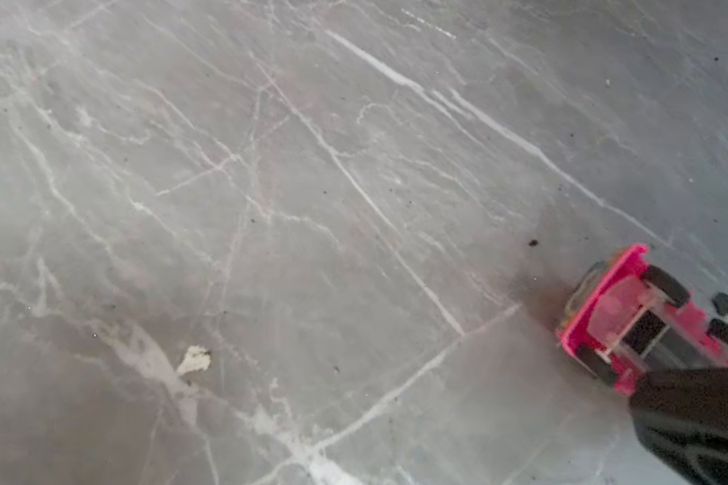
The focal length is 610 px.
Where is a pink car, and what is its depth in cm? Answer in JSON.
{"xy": [635, 325], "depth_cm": 14.5}
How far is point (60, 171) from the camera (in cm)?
14.4
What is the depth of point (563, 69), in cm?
19.6
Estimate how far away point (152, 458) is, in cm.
13.5
